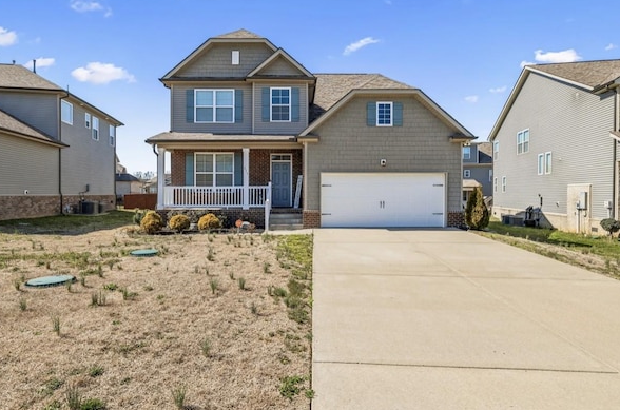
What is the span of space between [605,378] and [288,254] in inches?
247

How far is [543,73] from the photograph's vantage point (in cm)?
1827

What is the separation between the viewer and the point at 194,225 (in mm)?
13336

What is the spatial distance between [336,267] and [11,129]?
1711cm

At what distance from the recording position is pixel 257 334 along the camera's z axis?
4112mm

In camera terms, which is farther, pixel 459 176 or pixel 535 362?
pixel 459 176

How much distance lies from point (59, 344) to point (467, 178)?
3774 centimetres

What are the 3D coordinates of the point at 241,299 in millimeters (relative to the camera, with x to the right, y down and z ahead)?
(-1038, 1441, 5292)

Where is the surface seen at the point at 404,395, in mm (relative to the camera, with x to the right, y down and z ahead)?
(818, 1657, 3058)

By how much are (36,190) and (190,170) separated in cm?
907

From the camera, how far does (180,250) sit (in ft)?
30.3

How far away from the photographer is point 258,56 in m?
16.0

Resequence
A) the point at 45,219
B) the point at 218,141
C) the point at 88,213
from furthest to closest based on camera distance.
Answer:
the point at 88,213 > the point at 45,219 > the point at 218,141

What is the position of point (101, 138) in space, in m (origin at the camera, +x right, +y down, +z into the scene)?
(-15.37, -4.91, 25.30)

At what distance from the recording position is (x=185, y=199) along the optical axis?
47.0 ft

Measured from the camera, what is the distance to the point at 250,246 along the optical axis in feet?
32.4

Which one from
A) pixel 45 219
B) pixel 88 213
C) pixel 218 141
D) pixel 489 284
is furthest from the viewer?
pixel 88 213

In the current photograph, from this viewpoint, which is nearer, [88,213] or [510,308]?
[510,308]

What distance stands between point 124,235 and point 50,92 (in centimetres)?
1253

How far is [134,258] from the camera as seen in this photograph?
8098 mm

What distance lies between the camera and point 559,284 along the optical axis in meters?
6.59

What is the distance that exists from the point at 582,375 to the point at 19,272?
8.86 metres

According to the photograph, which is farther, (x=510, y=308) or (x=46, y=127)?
(x=46, y=127)
